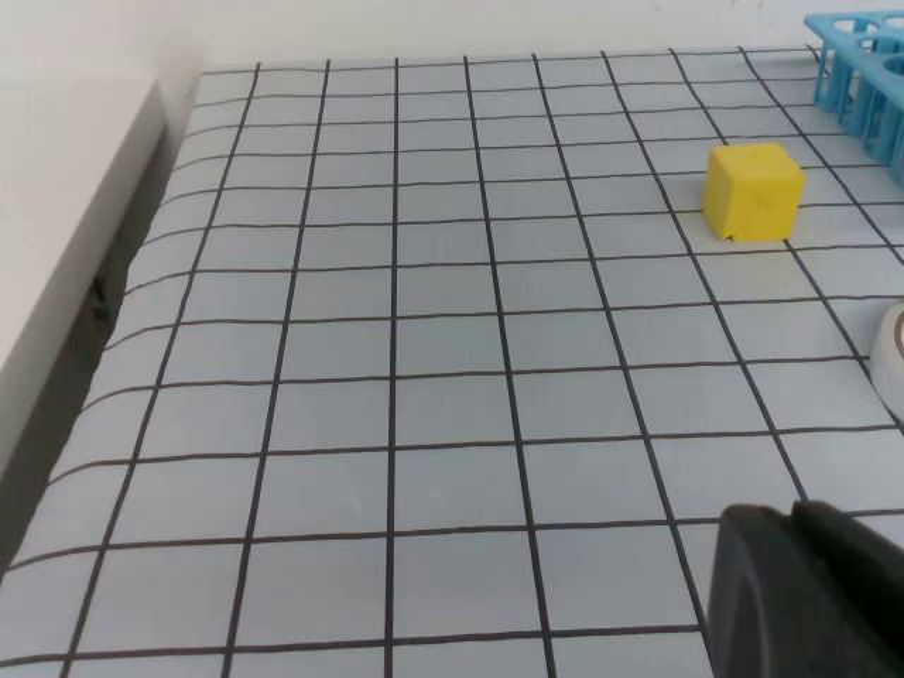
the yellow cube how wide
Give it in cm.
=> 5.2 cm.
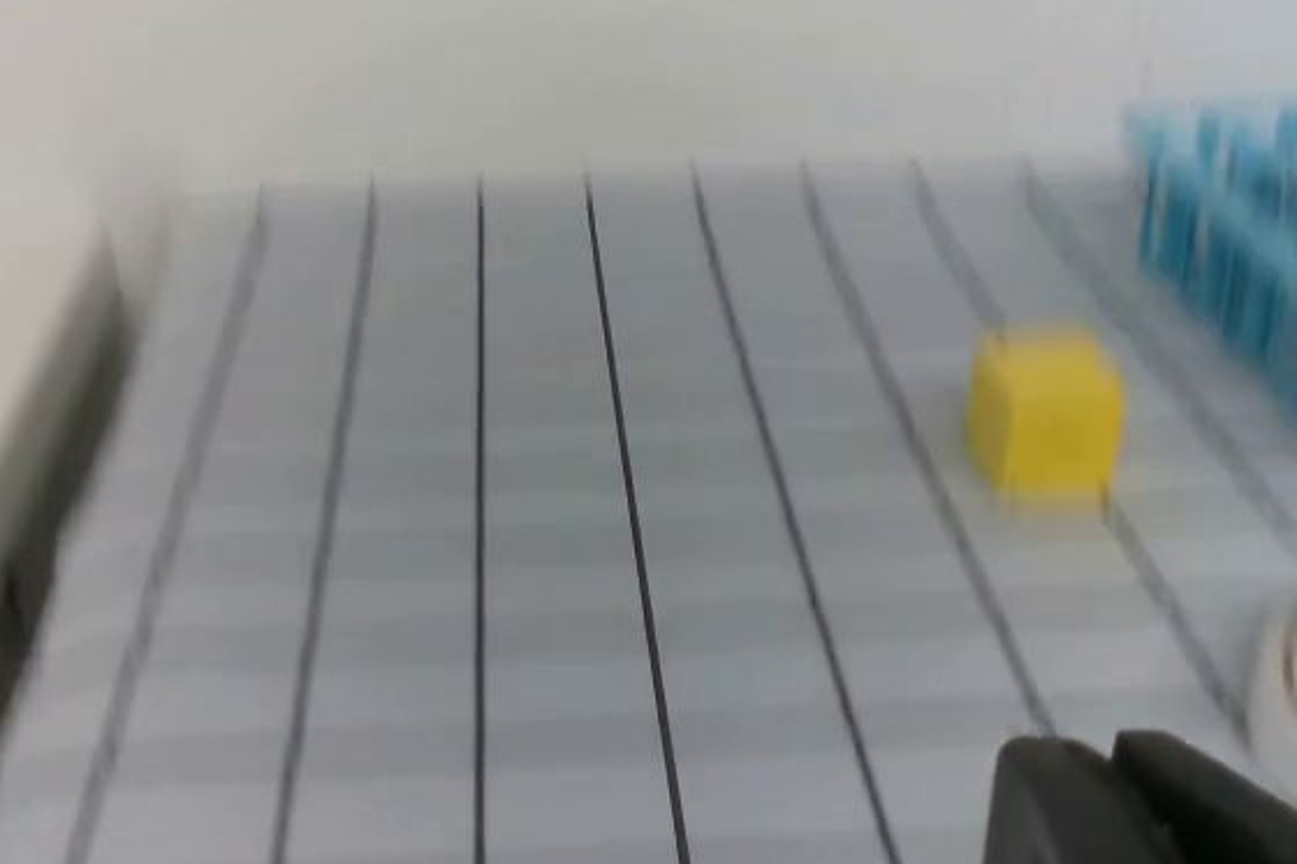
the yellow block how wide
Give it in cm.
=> 5.2 cm.
